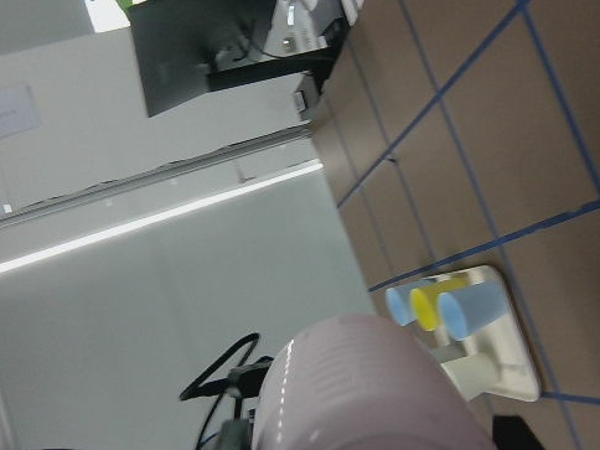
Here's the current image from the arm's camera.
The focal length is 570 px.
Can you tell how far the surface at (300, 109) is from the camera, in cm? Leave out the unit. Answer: 158.6
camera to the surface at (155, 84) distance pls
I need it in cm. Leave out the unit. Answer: 132.3
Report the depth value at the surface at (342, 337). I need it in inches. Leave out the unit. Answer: 6.5
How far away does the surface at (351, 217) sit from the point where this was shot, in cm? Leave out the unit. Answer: 147.2
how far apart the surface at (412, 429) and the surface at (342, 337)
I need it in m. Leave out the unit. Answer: 0.046
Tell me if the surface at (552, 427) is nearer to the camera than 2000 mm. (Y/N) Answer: Y
